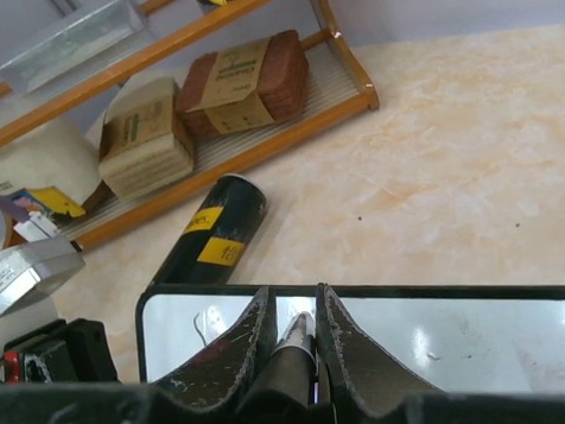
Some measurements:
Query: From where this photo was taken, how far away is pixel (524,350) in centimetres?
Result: The camera is 18.4 centimetres from pixel (524,350).
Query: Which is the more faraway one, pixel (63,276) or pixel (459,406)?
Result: Pixel (63,276) is farther.
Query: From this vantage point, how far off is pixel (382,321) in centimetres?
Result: I'd say 21.0 centimetres.
